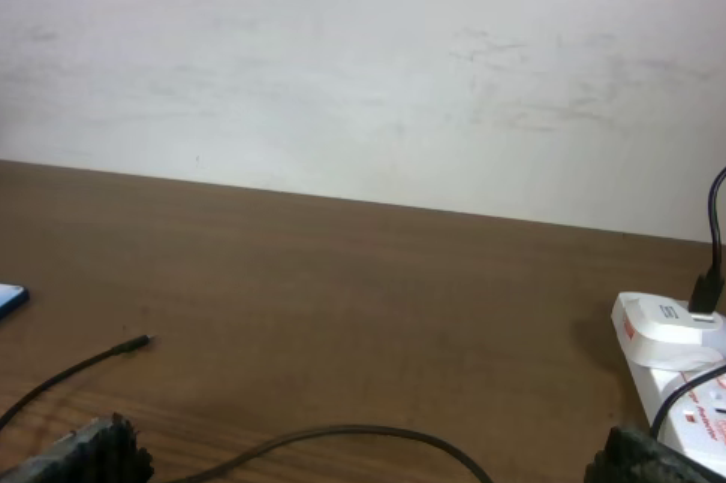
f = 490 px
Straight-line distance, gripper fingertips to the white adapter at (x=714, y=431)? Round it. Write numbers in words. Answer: twenty-nine centimetres
